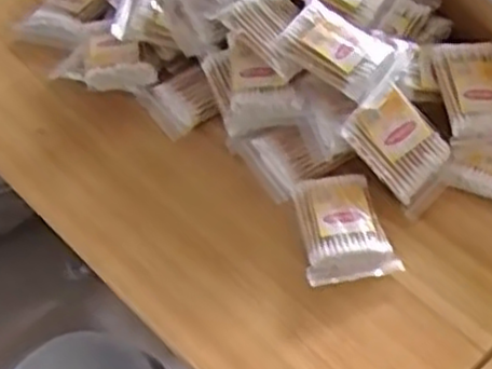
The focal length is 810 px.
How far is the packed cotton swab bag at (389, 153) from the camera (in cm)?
58.6
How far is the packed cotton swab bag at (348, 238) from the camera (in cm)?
57.4
